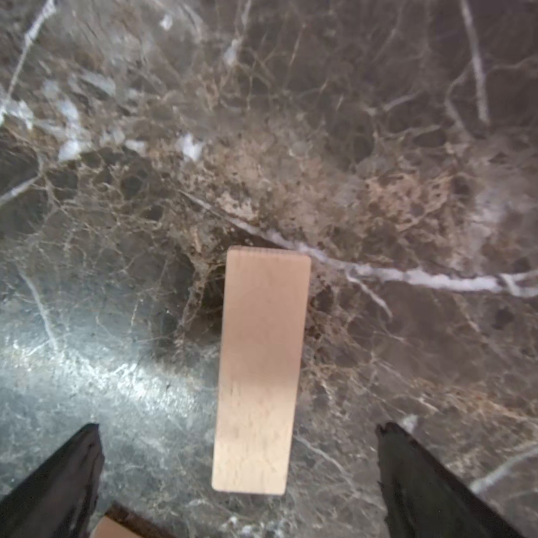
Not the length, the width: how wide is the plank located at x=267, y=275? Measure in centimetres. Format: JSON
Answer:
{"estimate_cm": 2.9}
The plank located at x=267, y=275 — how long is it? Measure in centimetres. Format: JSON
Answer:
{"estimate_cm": 9.0}
